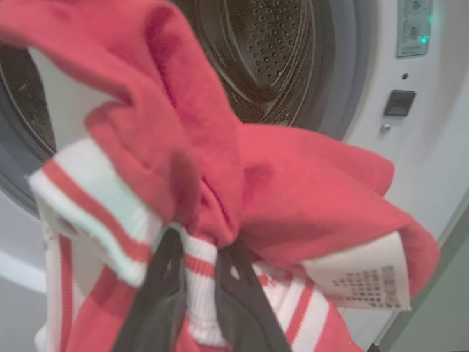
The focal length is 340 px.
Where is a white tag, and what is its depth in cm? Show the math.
Position in the image: (359, 274)
Opposite edges: (325, 295), (407, 269)
Span in pixels = √((407 - 325)² + (295 - 269)²) = 86 px
Actual span ≈ 2.5 cm
Depth = focal length · actual span / span in pixels = 340 · 2.5 / 86 = 9.9 cm
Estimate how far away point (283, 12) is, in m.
0.246
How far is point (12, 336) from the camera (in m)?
0.413
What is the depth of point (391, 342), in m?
0.500
